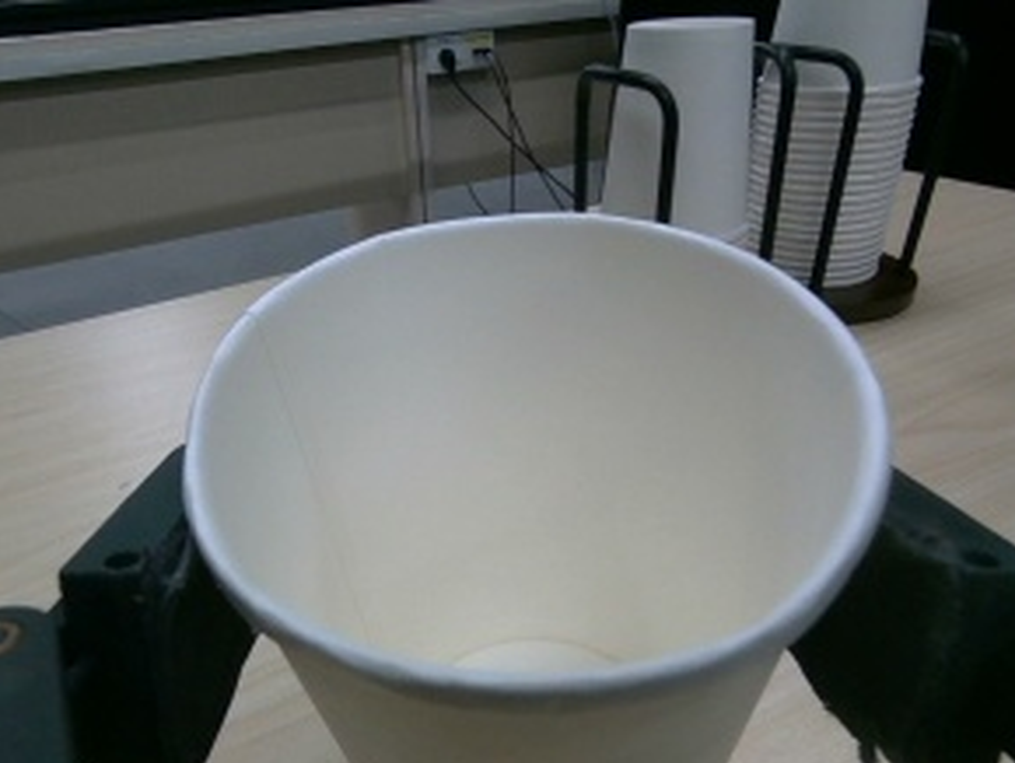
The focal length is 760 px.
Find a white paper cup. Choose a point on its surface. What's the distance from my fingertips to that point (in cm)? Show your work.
Where the fingertips would meet: at (516, 470), depth: about 11.4 cm
White paper cup: at (537, 467), depth: about 11.4 cm
Forward = object depth - fingertip depth = 11.4 - 11.4 = 0.0 cm
Right of the fingertips: about 0.3 cm
Down from the fingertips: about 0.0 cm
Distance = sqrt(forward^2 + right^2 + down^2) = sqrt(0.0^2 + 0.3^2 + 0.0^2) = 0.3 cm
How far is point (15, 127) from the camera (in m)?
1.40
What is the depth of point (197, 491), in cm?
6.9
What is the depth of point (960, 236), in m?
0.49
